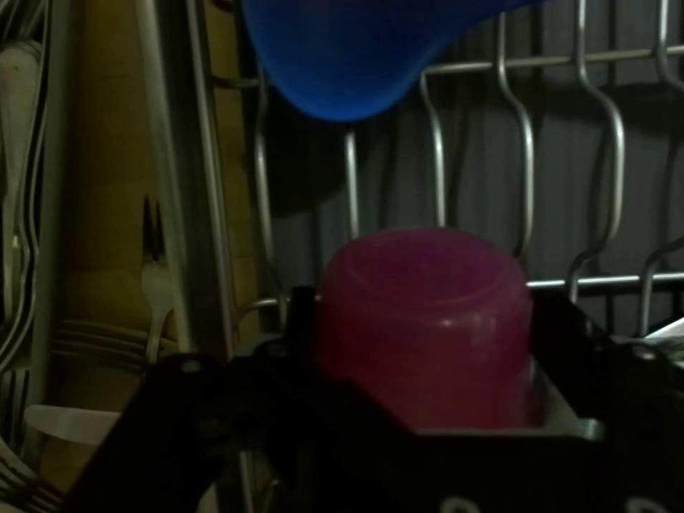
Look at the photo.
Q1. From point x=175, y=298, how far is point x=112, y=86 (cm)? Return JSON.
A1. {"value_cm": 15.5}

Q2. is point x=195, y=201 nearer to camera compared to point x=408, y=320
Return JSON.
A2. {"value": false}

Q3. Could you check if point x=132, y=283 is closer to the camera than 58 centimetres? Return JSON.
A3. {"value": true}

Q4. How far away from the viewer does point x=555, y=250 sit (cm)? Return JSON.
A4. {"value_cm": 23.6}

Q5. Depth reading at point x=112, y=86 (cm)? Return JSON.
A5. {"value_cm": 25.0}

